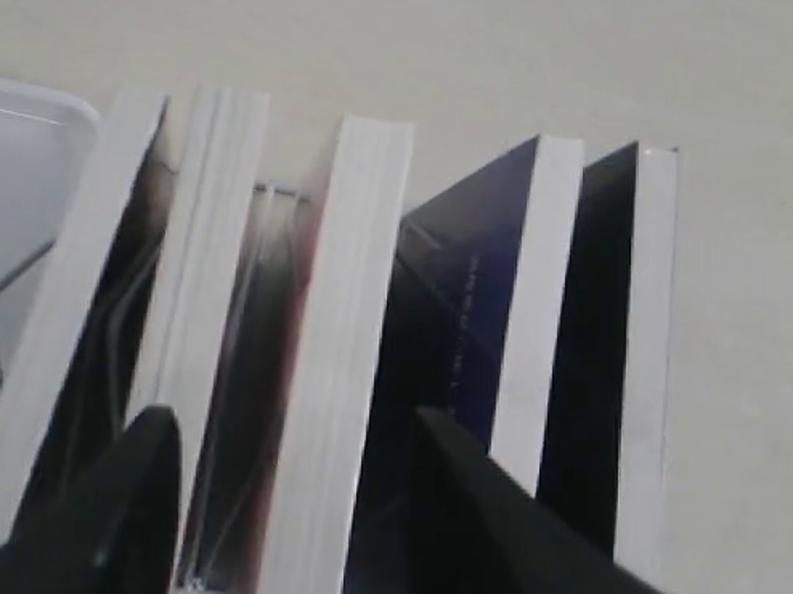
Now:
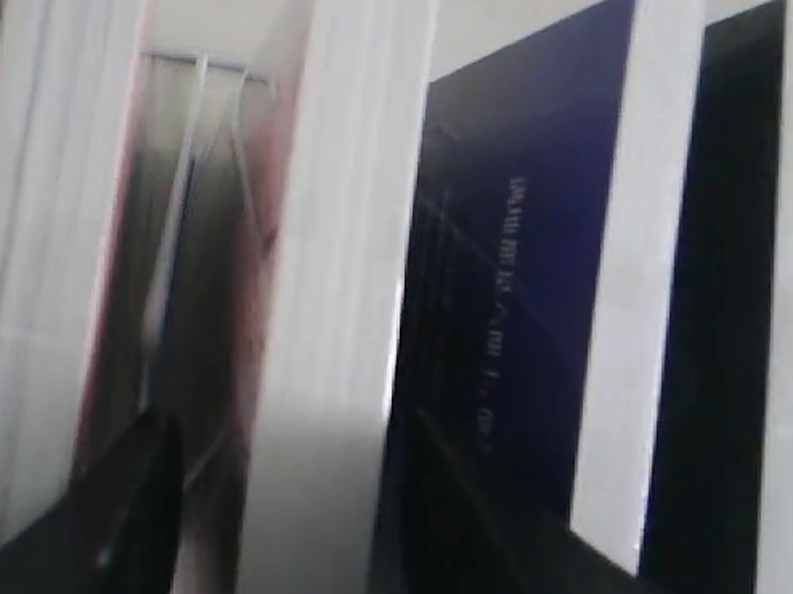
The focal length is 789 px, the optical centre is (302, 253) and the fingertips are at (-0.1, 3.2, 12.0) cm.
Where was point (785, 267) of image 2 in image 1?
[634, 316]
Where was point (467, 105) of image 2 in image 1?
[444, 216]
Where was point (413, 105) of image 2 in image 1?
[392, 214]
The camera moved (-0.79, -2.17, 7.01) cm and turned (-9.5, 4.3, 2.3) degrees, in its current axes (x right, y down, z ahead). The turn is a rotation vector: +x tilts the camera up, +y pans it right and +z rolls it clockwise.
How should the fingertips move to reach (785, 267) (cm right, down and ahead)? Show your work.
Same point in image 1: (634, 316)
Lens distortion: small
Corrected for the turn = (634, 316) rotated by (9.5, -4.3, -2.3) degrees = (566, 173)
Disparity in x = 566 - 785 = -219 px
Pixels from centre = 566 - 302 = 264 px
Depth = (focal length * move right - pixels from centre * move ahead) / disparity = (789 * (-0.79) - 264 * 7.01) / (-219) = (-623.31 - 1850.64) / (-219) = -2473.95 / (-219) = 11.3 cm
Right of the camera = (x - centre x) * depth / focal length = (785 - 302) * 11.3 / 789 = 6.9 cm
Down from the camera = (y - centre y) * depth / focal length = (267 - 253) * 11.3 / 789 = 0.2 cm
Offset = (right, down, depth) - fingertips = (6.9, 0.2, 11.3) - (-0.1, 3.2, 12.0) = (7.0, -3.0, -0.7) cm
Would closing now pinch that exact spot? no
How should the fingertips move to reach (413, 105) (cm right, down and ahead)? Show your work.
Same point in image 1: (392, 214)
Lens distortion: small
Corrected for the turn = (392, 214) rotated by (9.5, -4.3, -2.3) degrees = (329, 79)
Disparity in x = 329 - 413 = -84 px
Pixels from centre = 329 - 302 = 27 px
Depth = (focal length * move right - pixels from centre * move ahead) / disparity = (789 * (-0.79) - 27 * 7.01) / (-84) = (-623.31 - 189.27) / (-84) = -812.58 / (-84) = 9.7 cm
Right of the camera = (x - centre x) * depth / focal length = (413 - 302) * 9.7 / 789 = 1.4 cm
Down from the camera = (y - centre y) * depth / focal length = (105 - 253) * 9.7 / 789 = -1.8 cm
Offset = (right, down, depth) - fingertips = (1.4, -1.8, 9.7) - (-0.1, 3.2, 12.0) = (1.5, -5.0, -2.3) cm
Would closing now pinch that exact spot? no
